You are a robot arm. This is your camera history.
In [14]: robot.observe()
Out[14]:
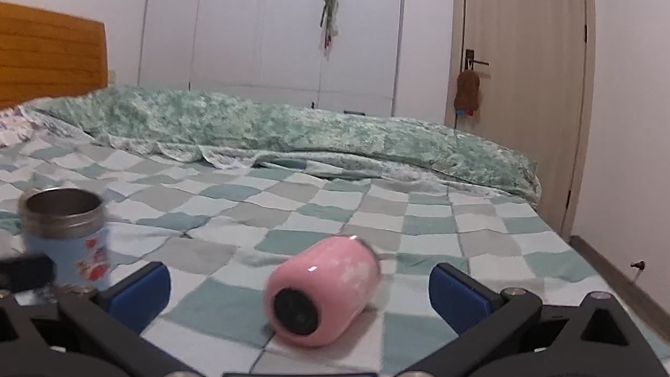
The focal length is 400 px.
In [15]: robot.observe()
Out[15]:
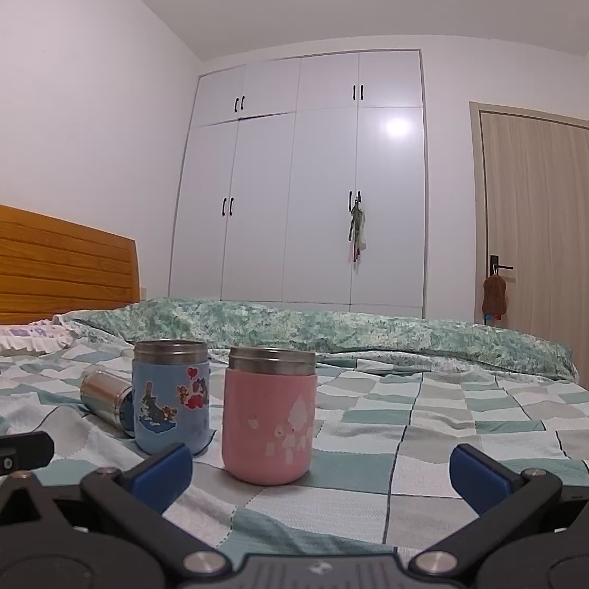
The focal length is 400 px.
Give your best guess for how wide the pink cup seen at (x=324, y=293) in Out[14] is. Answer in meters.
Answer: 0.078
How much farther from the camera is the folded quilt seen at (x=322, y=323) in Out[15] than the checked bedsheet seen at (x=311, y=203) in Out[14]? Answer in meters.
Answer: 0.435
